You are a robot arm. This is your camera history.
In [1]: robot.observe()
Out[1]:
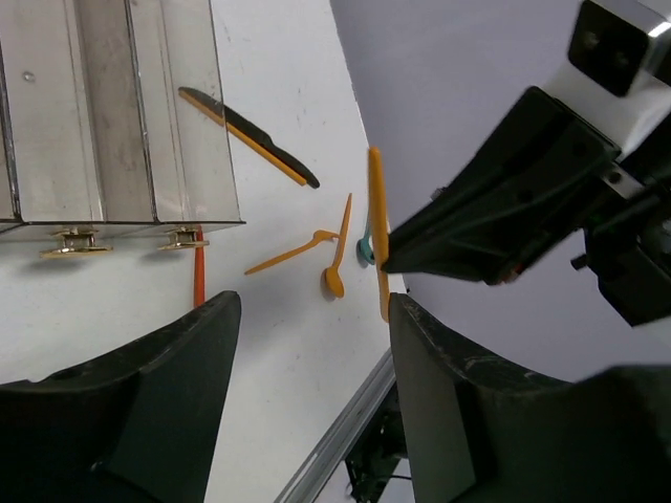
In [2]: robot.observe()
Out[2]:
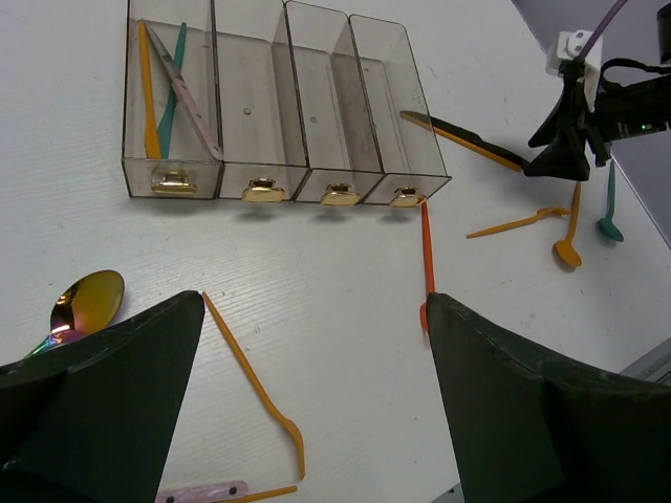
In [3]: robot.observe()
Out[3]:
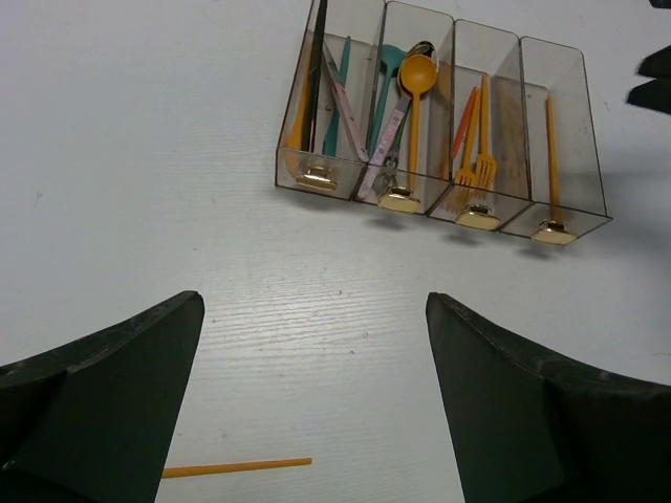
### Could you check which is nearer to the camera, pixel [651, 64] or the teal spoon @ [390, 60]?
pixel [651, 64]

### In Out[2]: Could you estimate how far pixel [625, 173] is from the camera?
71.6 centimeters

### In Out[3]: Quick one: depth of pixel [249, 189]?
40.6 centimeters

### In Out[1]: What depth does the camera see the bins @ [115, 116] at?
29.1 centimeters

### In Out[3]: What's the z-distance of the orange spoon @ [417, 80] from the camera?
46.9 centimeters

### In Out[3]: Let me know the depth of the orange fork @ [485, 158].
44.4 centimeters

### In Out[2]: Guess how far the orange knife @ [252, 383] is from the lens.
35.7 centimeters

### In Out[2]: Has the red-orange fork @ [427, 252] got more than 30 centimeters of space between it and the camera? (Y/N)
Y

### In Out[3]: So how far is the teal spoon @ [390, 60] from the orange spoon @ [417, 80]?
4.1 centimeters

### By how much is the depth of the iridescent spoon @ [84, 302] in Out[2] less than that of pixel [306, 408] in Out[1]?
15.2 centimeters

